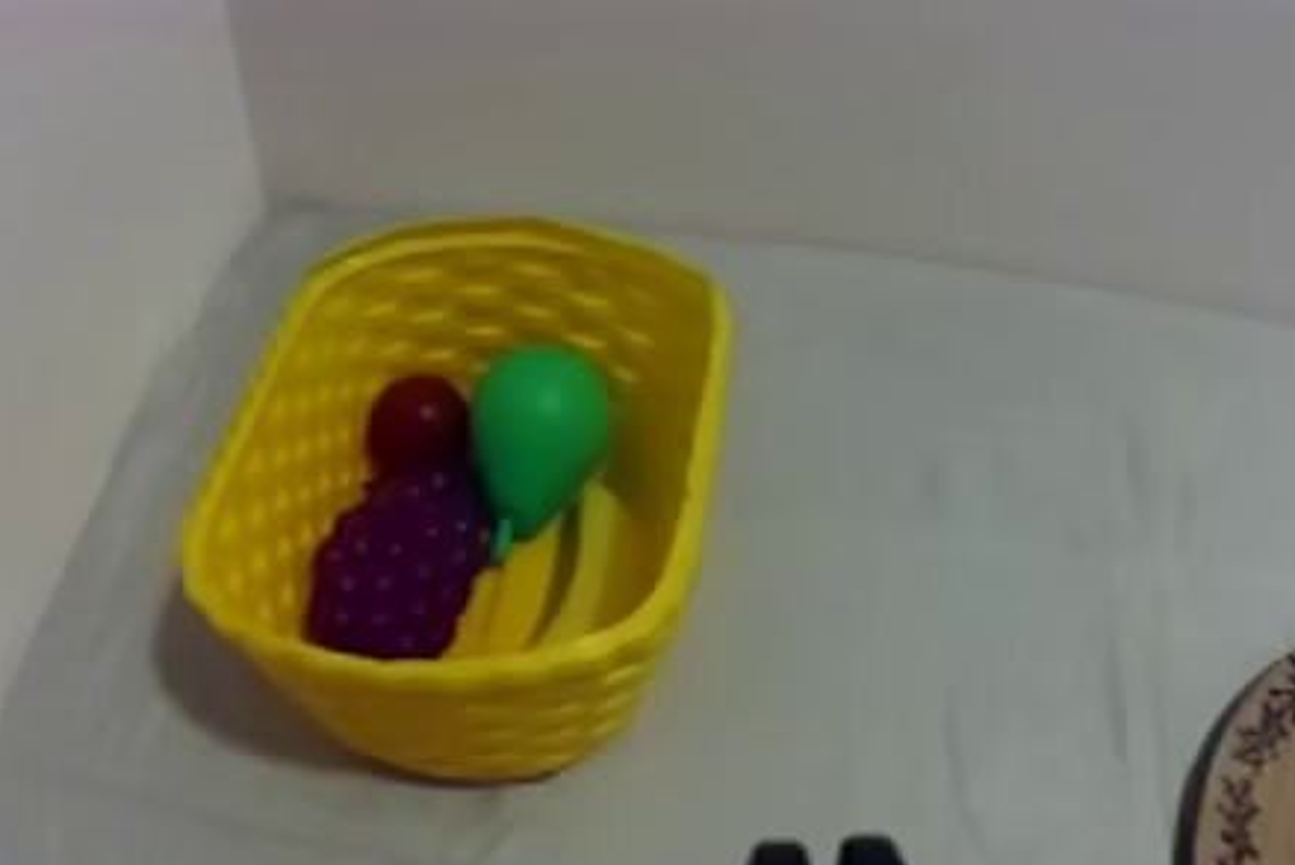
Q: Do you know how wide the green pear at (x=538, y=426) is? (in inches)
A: 2.3in
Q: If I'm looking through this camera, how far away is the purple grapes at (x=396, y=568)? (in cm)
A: 43.4cm
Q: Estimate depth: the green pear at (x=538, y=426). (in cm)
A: 46.6cm
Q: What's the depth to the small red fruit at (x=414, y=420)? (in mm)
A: 479mm
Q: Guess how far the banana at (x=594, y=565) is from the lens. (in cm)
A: 49.8cm
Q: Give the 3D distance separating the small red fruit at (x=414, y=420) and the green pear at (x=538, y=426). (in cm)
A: 6.2cm
